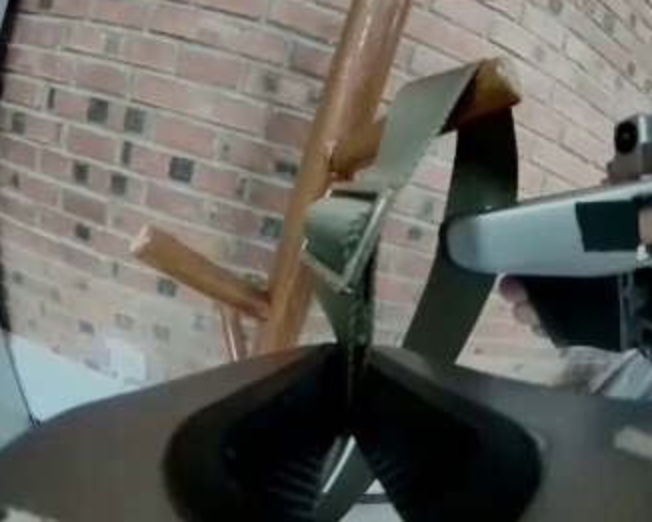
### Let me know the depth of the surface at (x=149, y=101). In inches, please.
16.5

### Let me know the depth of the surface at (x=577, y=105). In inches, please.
17.7

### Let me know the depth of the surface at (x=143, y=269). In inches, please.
22.0

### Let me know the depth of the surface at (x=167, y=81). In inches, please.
16.0

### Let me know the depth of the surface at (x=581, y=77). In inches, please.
16.6

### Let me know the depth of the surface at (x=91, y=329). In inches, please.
24.6

